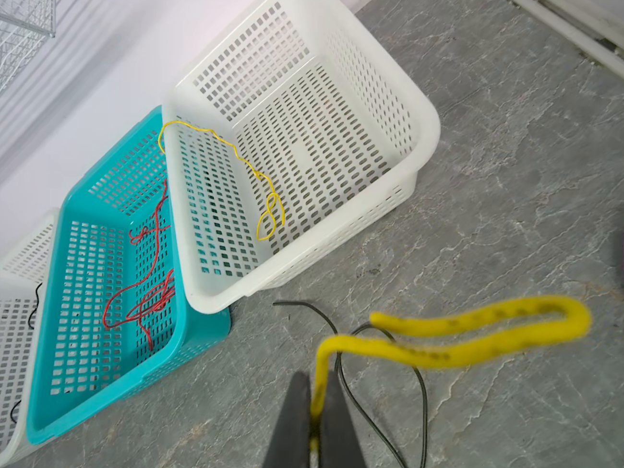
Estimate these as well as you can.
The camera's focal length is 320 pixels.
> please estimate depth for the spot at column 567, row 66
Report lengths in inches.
11.5 in.
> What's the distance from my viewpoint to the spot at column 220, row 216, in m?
0.386 m.
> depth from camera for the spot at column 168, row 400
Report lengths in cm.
42.8 cm.
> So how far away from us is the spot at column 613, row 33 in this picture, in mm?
285 mm.
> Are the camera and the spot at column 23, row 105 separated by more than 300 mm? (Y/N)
Y.
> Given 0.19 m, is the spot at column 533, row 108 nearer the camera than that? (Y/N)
N.
